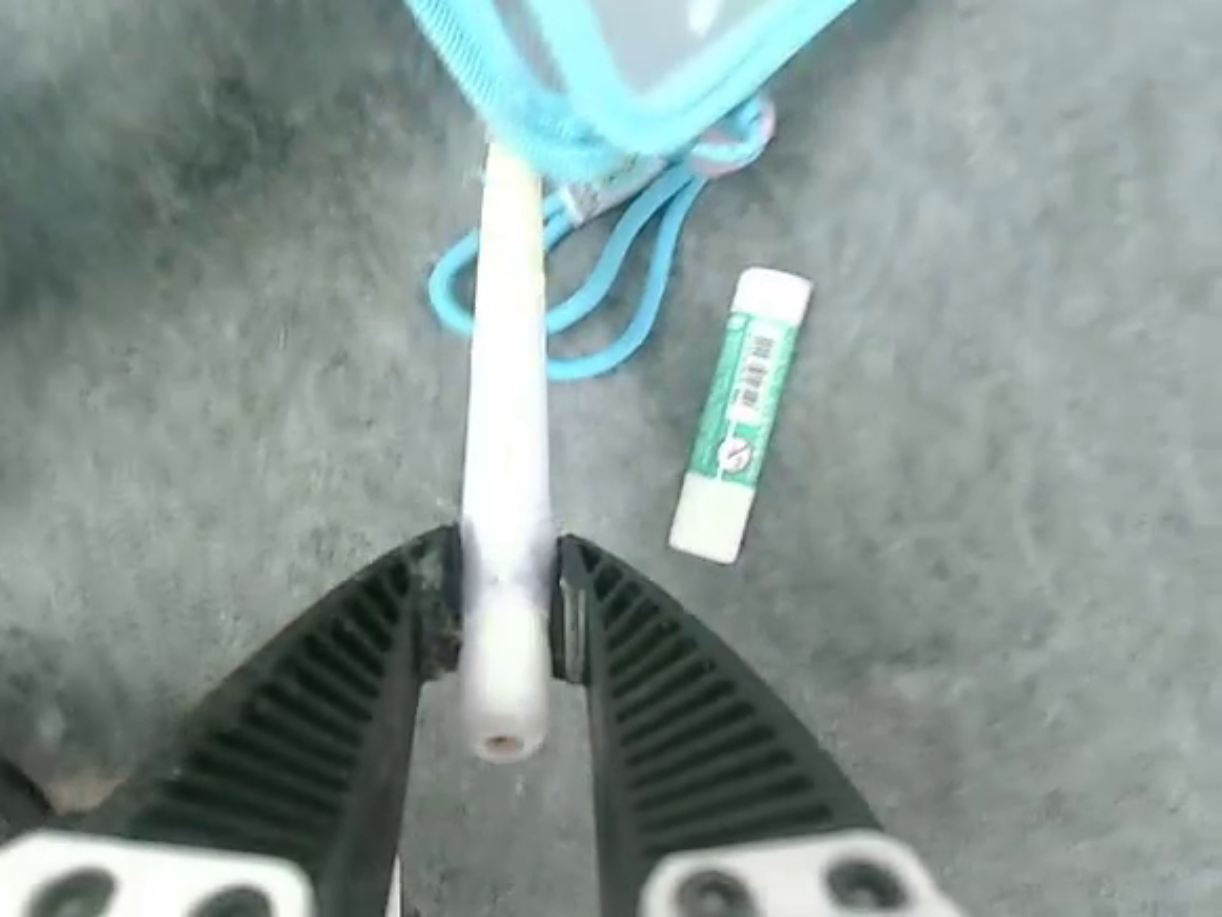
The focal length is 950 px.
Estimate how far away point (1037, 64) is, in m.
0.291
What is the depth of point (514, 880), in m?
0.270
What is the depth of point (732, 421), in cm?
26.5
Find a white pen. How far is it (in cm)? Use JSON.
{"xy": [507, 415], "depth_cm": 15.4}
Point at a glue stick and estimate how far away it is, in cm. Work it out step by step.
Position in the image: (737, 415)
Edge pixels: (699, 555), (779, 271)
Span in pixels = √((779 - 699)² + (555 - 271)²) = 295 px
Physical span ≈ 8.3 cm
Depth = focal length × physical span / span in pixels = 950 × 8.3 / 295 = 26.7 cm
